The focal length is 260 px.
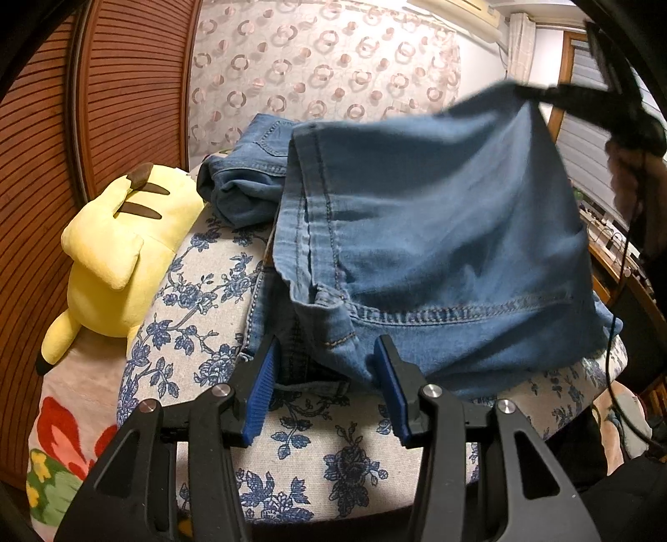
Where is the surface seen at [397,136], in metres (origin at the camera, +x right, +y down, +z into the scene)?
(0.049, -0.103, 0.158)

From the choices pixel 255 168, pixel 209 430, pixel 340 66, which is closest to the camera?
pixel 209 430

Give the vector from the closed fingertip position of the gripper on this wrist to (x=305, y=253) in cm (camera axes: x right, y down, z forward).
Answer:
(-1.1, -4.9, 0.2)

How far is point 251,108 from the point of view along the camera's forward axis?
1659 mm

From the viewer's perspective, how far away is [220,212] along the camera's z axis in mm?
207

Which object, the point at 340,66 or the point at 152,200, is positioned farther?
the point at 340,66

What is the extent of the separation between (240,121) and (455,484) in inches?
89.03

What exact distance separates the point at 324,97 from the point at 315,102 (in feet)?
0.27

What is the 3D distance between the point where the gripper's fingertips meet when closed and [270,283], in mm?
45

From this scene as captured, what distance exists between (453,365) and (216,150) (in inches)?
90.17

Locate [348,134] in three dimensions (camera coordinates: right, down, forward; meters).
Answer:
(0.014, -0.103, 0.160)

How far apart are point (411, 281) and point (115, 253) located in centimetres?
37.8

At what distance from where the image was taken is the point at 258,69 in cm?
143.6

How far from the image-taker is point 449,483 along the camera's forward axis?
0.04 metres

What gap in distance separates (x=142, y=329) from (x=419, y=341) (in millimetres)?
166

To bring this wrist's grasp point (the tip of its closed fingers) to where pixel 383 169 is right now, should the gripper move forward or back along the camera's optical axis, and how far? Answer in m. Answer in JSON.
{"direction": "forward", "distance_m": 0.035}

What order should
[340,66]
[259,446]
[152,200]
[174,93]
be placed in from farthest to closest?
[340,66] > [174,93] > [152,200] > [259,446]

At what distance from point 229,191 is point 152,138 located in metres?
0.87

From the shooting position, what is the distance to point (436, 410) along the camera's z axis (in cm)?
6.6

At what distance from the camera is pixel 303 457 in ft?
0.33

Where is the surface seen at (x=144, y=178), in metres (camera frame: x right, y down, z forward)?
(-0.361, -0.203, 0.385)

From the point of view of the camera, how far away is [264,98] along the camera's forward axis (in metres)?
1.62

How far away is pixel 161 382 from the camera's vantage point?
0.11 metres

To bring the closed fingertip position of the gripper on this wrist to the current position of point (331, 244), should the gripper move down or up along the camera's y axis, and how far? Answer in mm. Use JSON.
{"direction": "up", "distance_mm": 55}

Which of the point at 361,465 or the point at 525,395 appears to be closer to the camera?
the point at 361,465

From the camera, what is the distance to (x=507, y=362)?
0.420ft
